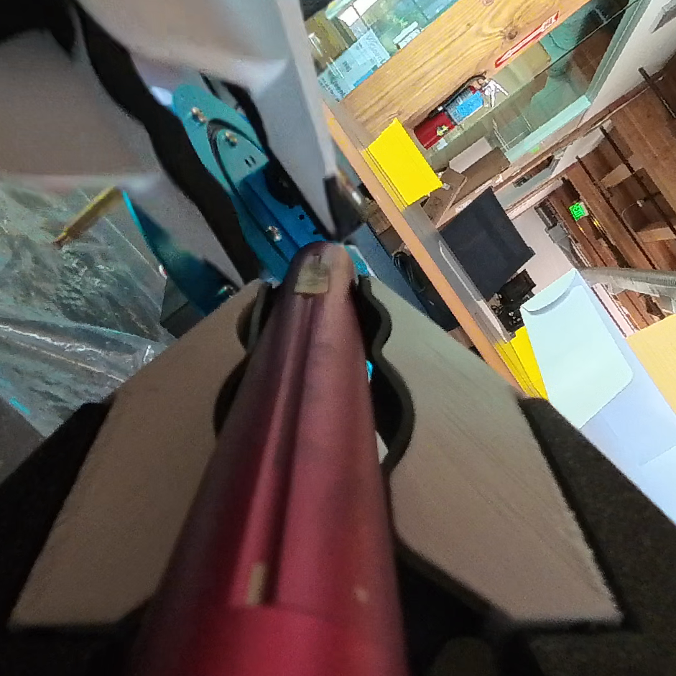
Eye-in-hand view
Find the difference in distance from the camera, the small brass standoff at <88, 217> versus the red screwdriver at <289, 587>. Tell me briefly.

Just about 7.4 in.

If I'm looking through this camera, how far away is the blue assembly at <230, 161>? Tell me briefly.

7.9 in or so.

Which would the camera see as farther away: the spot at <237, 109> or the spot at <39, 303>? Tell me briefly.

My answer is the spot at <237, 109>.

